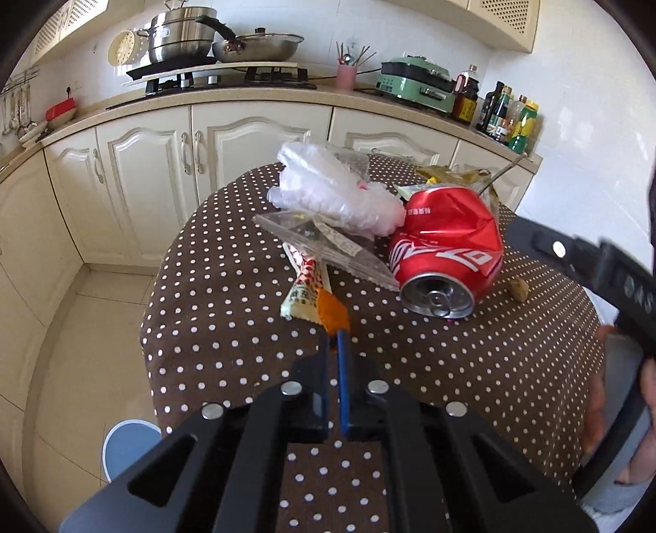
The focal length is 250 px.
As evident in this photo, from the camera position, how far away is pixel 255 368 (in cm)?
13.3

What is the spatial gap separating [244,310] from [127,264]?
118.7 cm

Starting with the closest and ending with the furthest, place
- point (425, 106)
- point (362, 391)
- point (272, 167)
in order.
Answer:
point (362, 391), point (272, 167), point (425, 106)

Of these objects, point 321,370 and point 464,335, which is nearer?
point 321,370

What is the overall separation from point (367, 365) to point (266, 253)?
135 millimetres

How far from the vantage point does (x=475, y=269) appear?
140 mm

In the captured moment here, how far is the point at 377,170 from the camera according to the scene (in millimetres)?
368

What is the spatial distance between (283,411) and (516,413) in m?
0.17

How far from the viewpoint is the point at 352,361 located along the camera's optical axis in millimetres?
96

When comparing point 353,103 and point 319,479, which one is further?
point 353,103

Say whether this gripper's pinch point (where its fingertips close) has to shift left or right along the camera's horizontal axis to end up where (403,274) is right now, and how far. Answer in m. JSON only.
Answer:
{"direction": "right", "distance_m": 0.049}

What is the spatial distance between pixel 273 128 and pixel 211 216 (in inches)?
20.74

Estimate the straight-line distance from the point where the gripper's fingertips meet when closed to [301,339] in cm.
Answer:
2.8

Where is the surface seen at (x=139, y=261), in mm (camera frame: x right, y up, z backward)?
(-874, 60, -915)

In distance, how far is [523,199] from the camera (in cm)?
79.9

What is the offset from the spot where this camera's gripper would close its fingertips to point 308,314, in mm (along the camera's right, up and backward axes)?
(-13, 12, -16)

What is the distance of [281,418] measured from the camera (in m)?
0.06

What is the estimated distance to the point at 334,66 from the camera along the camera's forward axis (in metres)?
0.86

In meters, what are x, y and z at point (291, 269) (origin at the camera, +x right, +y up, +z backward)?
(-0.030, 0.004, -0.191)

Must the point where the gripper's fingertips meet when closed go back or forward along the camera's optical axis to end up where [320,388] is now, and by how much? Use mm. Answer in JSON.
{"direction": "back", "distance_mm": 51}

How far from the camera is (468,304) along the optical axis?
14.8cm

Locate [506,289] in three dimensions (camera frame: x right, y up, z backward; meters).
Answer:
(0.188, -0.015, -0.223)

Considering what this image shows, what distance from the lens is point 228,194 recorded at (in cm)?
25.8

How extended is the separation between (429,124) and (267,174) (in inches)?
22.99

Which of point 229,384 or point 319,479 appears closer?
point 319,479

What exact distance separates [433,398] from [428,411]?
7.7 cm

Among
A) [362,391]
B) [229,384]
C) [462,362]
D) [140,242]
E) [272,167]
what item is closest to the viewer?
[362,391]
